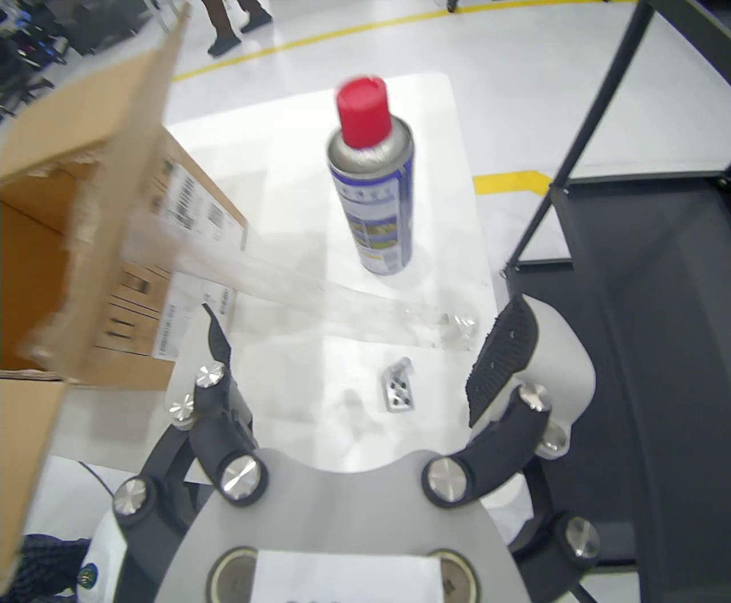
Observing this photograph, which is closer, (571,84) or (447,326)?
(447,326)

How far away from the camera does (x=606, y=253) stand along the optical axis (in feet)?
1.52

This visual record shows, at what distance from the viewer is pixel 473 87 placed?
1229 mm

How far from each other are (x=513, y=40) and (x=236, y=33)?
200.6 cm

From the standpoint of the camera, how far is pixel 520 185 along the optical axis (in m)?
0.95

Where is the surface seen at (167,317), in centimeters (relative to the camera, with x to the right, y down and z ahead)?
(-17.6, 2.5, 25.2)

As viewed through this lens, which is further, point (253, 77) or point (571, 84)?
point (253, 77)

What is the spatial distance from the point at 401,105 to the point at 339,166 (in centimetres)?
31.8

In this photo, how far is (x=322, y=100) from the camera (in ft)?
1.51

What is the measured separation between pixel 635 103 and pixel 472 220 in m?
1.42

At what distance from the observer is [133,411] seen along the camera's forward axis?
12.81 inches

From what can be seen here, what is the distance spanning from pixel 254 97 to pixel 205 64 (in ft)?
2.61

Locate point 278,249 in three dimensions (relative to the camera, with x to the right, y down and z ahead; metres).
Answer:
(-0.104, -0.055, 0.367)

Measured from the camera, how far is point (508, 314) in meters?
0.10

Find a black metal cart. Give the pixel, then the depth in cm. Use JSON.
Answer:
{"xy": [645, 256], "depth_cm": 44.8}

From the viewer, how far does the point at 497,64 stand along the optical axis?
4.137 feet

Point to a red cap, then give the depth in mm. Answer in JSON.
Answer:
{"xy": [364, 114], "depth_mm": 155}

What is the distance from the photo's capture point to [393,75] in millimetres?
1393

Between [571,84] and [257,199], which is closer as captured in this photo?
[257,199]
